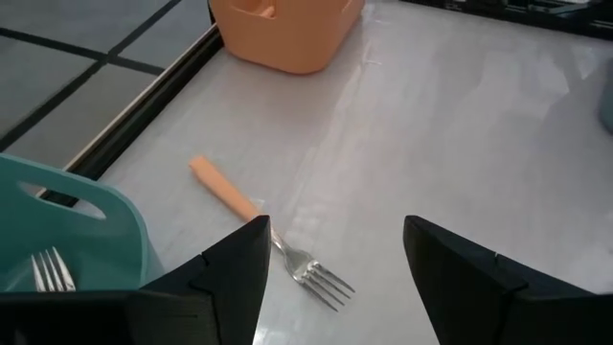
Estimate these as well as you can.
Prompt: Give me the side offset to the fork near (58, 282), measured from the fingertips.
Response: left by 22cm

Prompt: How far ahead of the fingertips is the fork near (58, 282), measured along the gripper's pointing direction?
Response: 11cm

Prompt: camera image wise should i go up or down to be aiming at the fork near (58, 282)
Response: down

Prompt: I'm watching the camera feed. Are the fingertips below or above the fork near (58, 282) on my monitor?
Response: above

